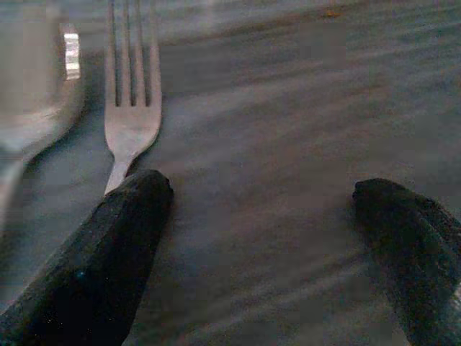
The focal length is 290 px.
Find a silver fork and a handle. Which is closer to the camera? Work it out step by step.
Silver fork: pixel (132, 122), depth ≈ 11.7 cm
Handle: pixel (82, 300), depth ≈ 5.6 cm
Comparison: 5.6 < 11.7
Closer to the camera: handle
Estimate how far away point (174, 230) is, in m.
0.095
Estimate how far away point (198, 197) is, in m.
0.101
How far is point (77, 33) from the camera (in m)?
0.141
